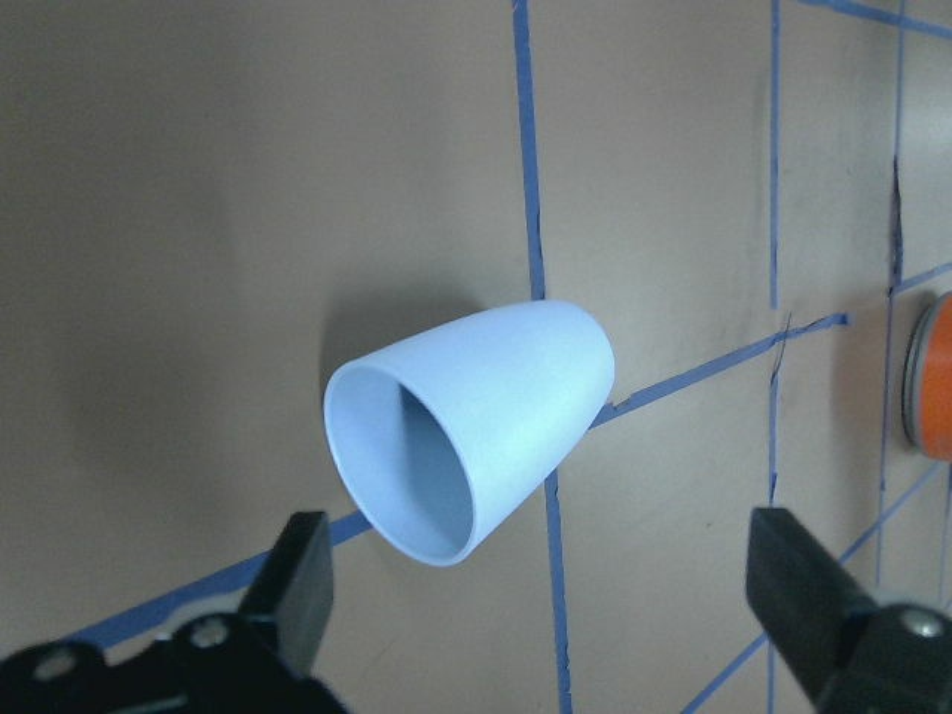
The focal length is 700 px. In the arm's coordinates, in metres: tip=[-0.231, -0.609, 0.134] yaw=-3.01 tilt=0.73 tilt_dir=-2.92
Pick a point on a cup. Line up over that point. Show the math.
Cup: pixel (448, 424)
Going straight down, the gripper lands at: (283, 421)
Offset right in the image ≈ 0.022 m
Offset up in the image ≈ 0.008 m
Image right, in the arm's axes = (cos(yaw), sin(yaw)) = (cos(-3.01), sin(-3.01)) = (-0.991, -0.131)
Image up, in the arm's axes = (-sin(yaw), cos(yaw)) = (0.131, -0.991)
Move = offset right × image right + offset up × image up = 0.022 × (-0.991, -0.131) + 0.008 × (0.131, -0.991) = (-0.021, -0.011) m
Goal = tip + move = (-0.231, -0.609) + (-0.021, -0.011) = (-0.252, -0.620) m
Length of the move = √((-0.021)² + (-0.011)²) = 0.024 m
Lined up before moving (within 0.02 m)? 0.024 ≥ 0.02, so no
